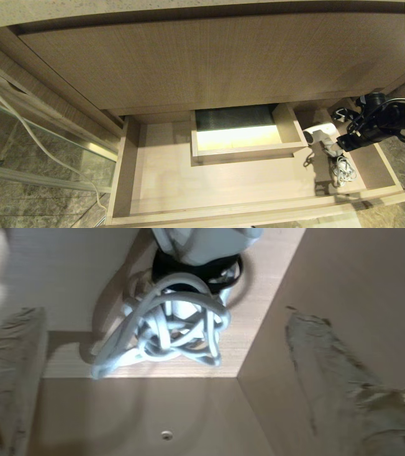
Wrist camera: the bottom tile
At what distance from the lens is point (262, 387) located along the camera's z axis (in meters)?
0.301

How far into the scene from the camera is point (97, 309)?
9.82 inches

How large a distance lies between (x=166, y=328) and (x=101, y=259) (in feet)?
0.181

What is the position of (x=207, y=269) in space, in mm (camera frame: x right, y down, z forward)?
(2, -35, 199)

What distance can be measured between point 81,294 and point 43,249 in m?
0.038

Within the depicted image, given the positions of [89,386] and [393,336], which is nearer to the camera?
[393,336]

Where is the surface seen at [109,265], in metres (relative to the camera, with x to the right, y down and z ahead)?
(-0.055, -0.045, 0.230)

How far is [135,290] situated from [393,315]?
136 millimetres

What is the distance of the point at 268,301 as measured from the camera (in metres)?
0.286

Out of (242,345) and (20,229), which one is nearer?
(20,229)

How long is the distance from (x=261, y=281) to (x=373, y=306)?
8.1cm

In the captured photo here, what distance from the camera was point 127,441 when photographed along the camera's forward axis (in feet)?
0.871

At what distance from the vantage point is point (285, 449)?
27.9 cm

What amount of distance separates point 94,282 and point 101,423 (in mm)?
99

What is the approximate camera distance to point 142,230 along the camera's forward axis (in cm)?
22.2

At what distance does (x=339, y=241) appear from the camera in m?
0.229

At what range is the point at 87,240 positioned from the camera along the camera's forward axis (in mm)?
215

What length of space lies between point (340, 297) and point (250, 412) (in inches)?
4.72

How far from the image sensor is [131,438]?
269mm

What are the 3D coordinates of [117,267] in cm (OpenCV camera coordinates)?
(-5.1, -4.4, 23.2)
